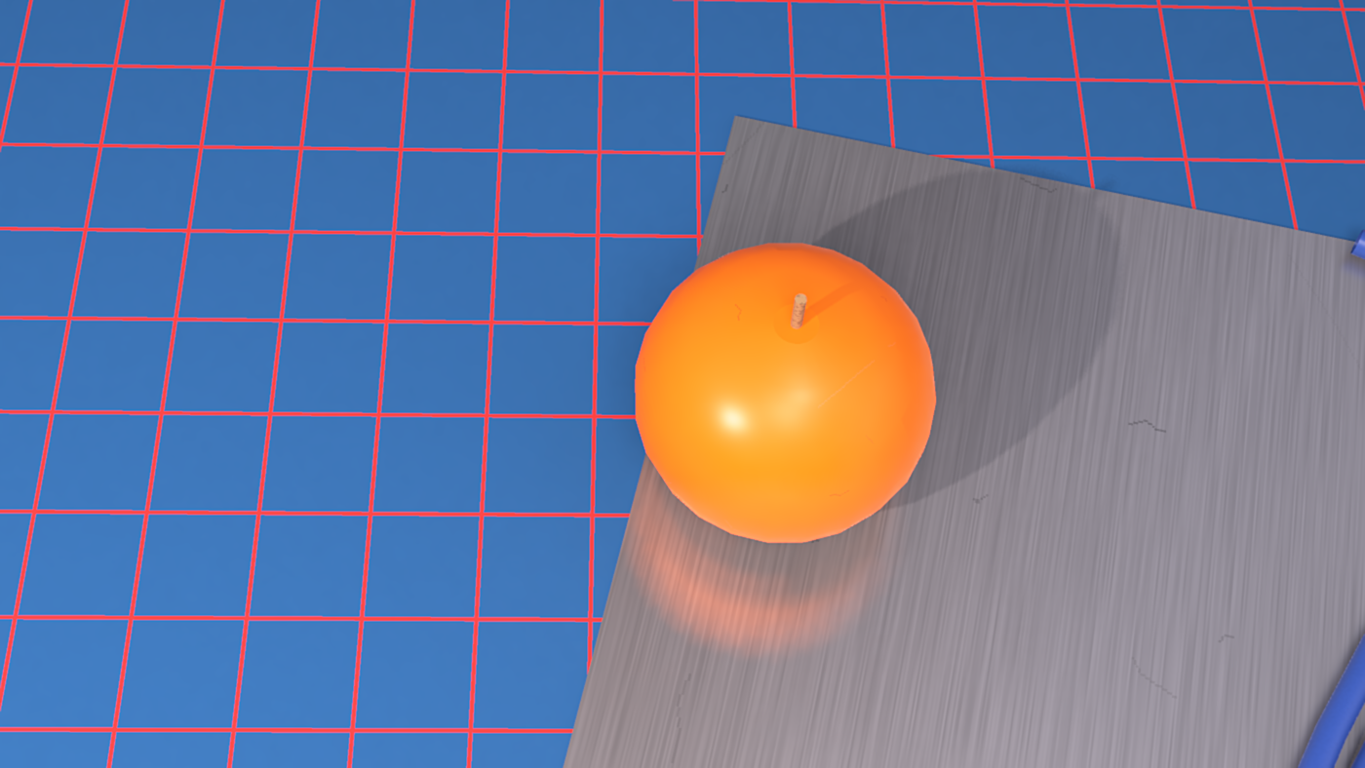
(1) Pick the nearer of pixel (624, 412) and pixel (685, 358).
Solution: pixel (685, 358)
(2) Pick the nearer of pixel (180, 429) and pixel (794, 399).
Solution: pixel (794, 399)
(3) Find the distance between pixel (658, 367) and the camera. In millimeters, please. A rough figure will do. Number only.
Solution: 373
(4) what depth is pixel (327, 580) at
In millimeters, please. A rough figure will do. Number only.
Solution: 400
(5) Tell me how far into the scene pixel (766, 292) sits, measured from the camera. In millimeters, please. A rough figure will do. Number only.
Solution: 367
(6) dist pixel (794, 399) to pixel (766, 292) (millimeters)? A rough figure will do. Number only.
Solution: 25
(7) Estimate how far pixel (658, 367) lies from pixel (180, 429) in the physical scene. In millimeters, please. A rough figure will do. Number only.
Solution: 124
